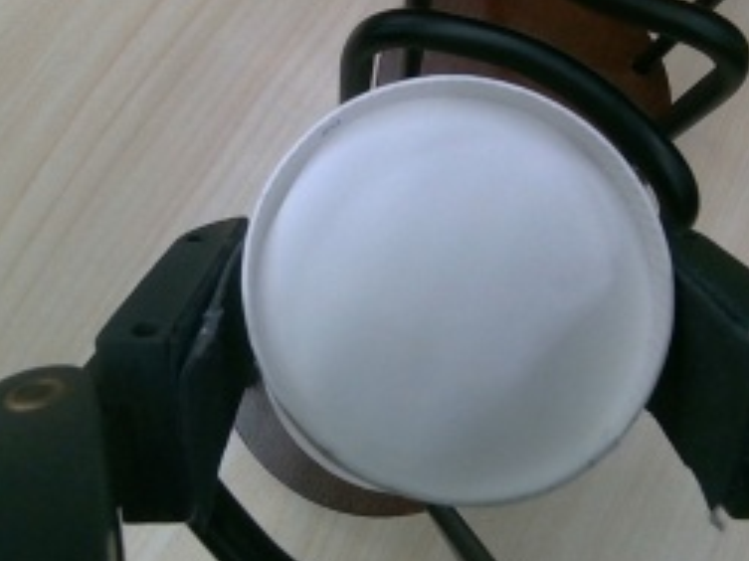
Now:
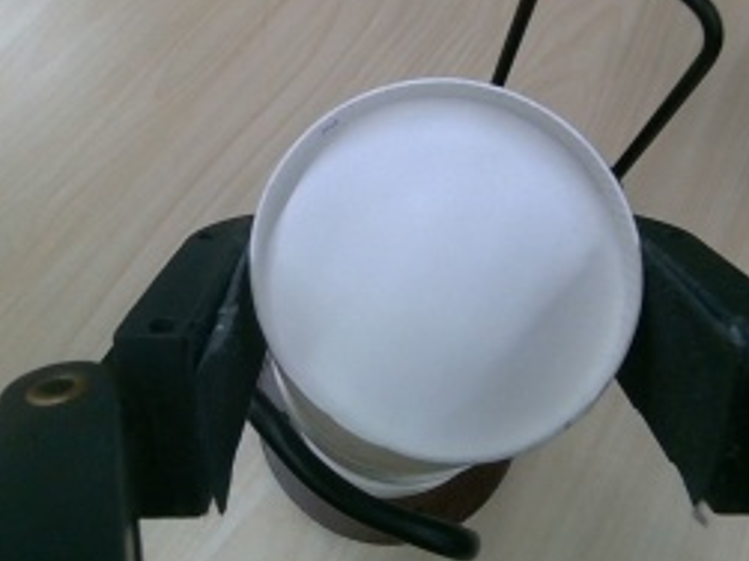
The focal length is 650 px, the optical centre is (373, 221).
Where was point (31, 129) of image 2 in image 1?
out of view
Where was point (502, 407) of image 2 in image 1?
moved
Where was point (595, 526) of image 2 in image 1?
[635, 473]
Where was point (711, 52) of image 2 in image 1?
moved
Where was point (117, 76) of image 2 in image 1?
out of view
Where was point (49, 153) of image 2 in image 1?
out of view
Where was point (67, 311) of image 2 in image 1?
out of view
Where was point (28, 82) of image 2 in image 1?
out of view
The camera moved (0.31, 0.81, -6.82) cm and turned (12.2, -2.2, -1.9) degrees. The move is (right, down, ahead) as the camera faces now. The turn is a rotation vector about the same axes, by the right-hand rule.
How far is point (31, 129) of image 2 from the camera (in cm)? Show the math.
Match in image 1: out of view, so can't triangulate
Depth ~ 32.6 cm
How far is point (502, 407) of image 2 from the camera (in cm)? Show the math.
Match in image 1: it moved, so can't triangulate
Depth ~ 8.0 cm
